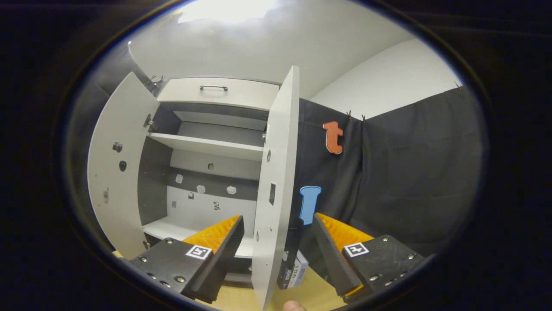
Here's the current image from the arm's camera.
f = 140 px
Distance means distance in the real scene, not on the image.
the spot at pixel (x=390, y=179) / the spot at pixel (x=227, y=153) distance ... 0.934m.
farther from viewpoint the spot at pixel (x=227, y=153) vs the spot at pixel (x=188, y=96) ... The spot at pixel (x=227, y=153).
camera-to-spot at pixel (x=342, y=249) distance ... 0.069m.
